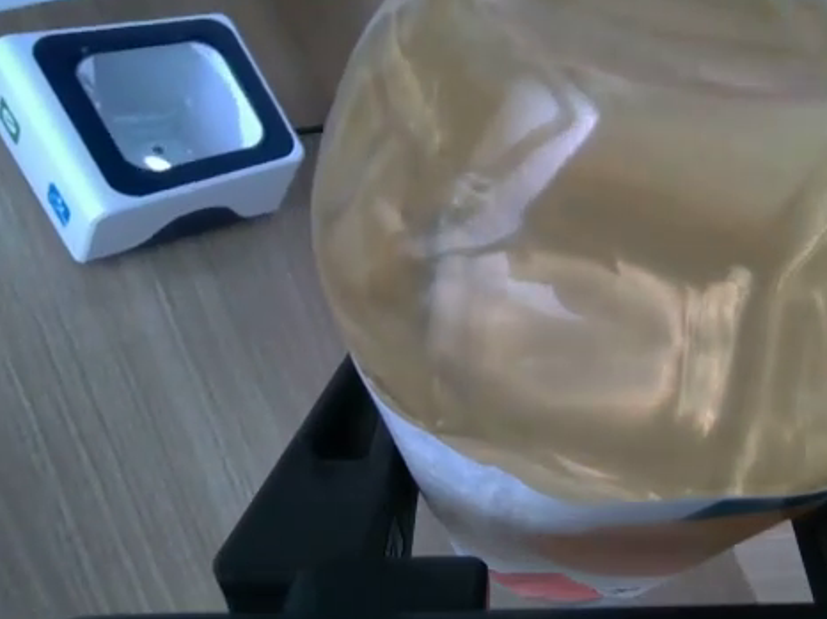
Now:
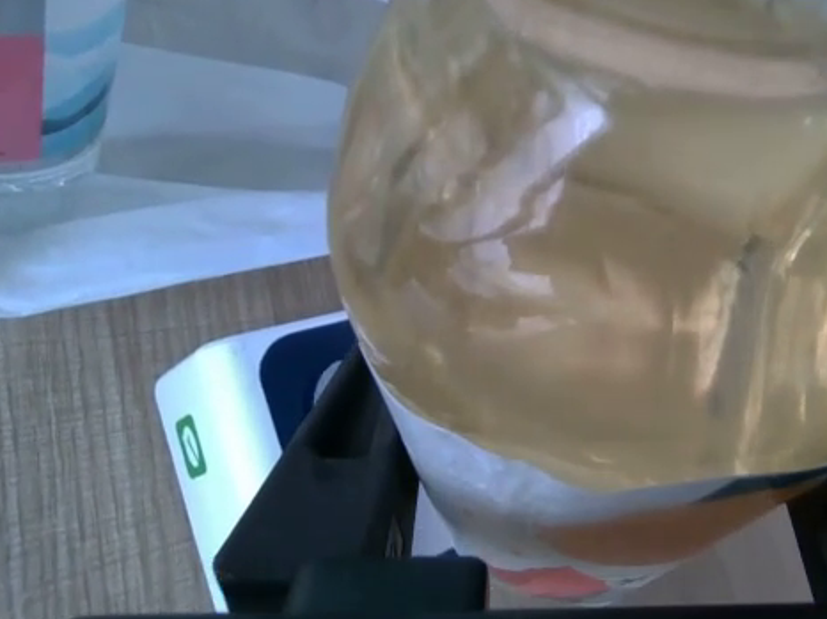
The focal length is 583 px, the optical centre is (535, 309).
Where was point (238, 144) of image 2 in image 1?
out of view
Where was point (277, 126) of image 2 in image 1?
out of view
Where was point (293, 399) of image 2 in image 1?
[74, 92]
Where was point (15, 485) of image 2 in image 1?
out of view
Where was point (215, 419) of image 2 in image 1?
[22, 100]
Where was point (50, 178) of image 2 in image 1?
out of view
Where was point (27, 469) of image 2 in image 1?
out of view
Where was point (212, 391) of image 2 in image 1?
[15, 85]
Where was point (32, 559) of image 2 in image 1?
out of view
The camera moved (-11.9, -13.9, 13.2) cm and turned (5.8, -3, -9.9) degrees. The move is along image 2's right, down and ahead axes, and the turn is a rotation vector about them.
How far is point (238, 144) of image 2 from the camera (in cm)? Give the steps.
Match in image 1: out of view, so can't triangulate
Estimated depth ~ 22.7 cm
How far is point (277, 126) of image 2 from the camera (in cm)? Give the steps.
Match in image 1: out of view, so can't triangulate
Estimated depth ~ 23.6 cm
